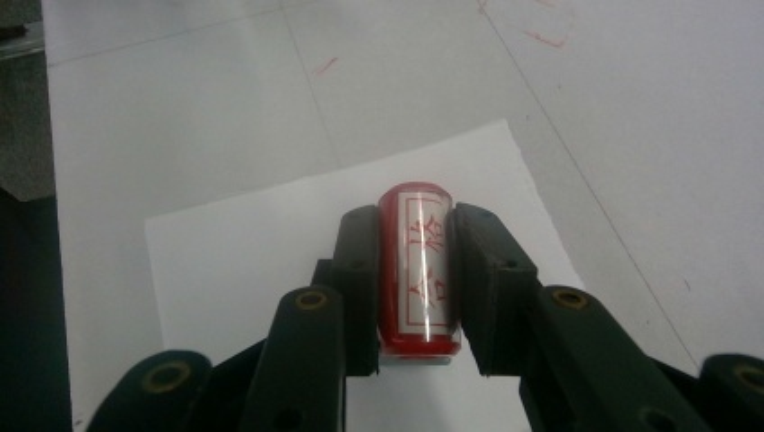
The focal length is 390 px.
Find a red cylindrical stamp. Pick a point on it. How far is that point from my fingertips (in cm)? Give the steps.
Where the fingertips would meet: at (412, 238), depth: about 11.2 cm
Red cylindrical stamp: at (417, 317), depth: about 8.6 cm
Ahead = object depth - fingertip depth = 8.6 - 11.2 = -2.6 cm
Right of the fingertips: about -0.1 cm
Down from the fingertips: about 1.6 cm
Total distance = sqrt(ahead^2 + right^2 + down^2) = sqrt((-2.6)^2 + (-0.1)^2 + 1.6^2) = 3.1 cm
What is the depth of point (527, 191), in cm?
15.3
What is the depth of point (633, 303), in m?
0.140
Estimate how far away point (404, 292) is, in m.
0.088
